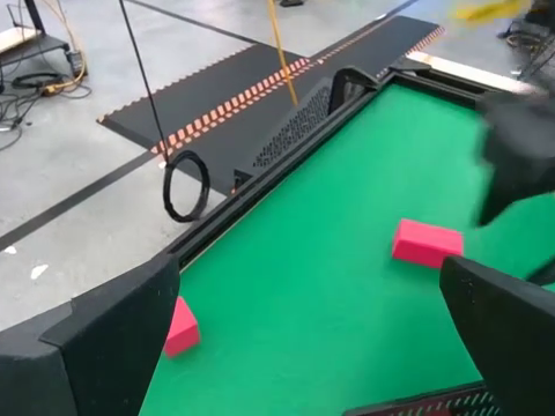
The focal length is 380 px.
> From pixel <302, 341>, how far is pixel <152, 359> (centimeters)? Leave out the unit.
24.5
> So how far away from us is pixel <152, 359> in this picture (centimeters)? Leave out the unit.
9.0
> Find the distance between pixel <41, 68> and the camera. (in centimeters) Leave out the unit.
240.7
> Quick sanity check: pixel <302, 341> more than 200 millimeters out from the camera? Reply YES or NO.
YES
